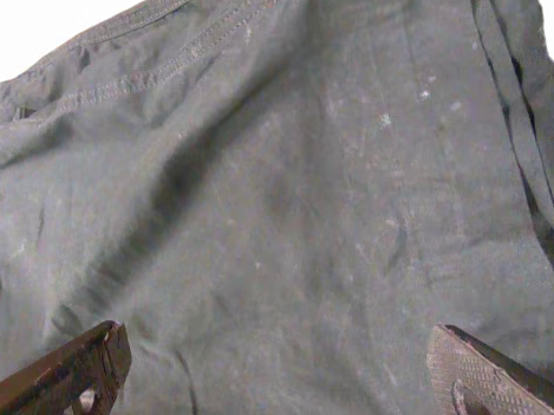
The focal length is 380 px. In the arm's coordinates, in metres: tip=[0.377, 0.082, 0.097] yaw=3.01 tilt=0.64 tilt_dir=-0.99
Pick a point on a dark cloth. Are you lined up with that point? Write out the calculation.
Dark cloth: at (262, 179)
Where the gripper would land if it went straight down: (374, 279)
Offset right in the image ≈ -0.065 m
Offset up in the image ≈ 0.052 m
Image right, in the arm's axes = (cos(yaw), sin(yaw)) = (cos(3.01), sin(3.01)) = (-0.991, 0.131)
Image up, in the arm's axes = (-sin(yaw), cos(yaw)) = (-0.131, -0.991)
Move = offset right * image right + offset up * image up = -0.065 * (-0.991, 0.131) + 0.052 * (-0.131, -0.991) = (0.058, -0.060) m
Goal = tip + move = (0.377, 0.082) + (0.058, -0.060) = (0.435, 0.022) m
Distance to move = sqrt(0.058^2 + (-0.060)^2) = 0.083 m
Lined up (within 0.02 m)? 0.083 >= 0.02, so no
